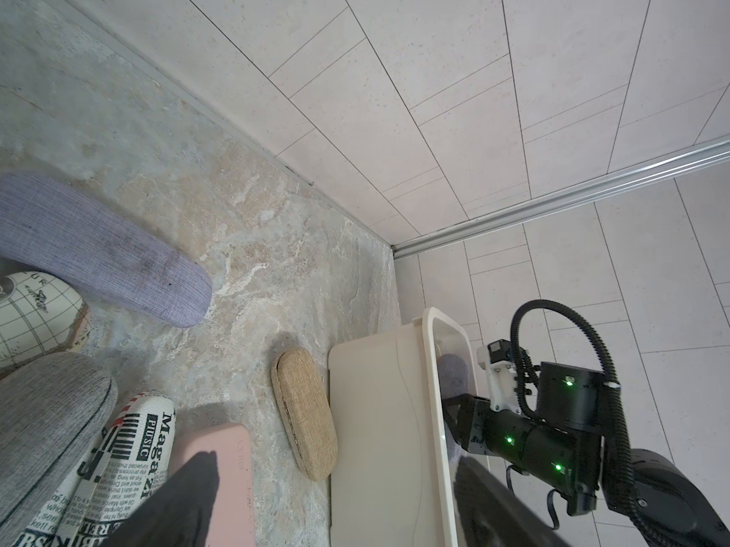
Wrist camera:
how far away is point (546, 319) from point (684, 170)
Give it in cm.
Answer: Roughly 33.9 cm in a straight line.
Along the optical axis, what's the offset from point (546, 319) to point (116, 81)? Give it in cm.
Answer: Depth difference is -39.4 cm.
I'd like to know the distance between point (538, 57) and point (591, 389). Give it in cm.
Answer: Approximately 37.3 cm.
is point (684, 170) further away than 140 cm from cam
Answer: No
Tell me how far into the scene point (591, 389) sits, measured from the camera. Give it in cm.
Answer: 34.2 cm.
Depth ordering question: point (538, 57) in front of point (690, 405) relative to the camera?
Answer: Yes
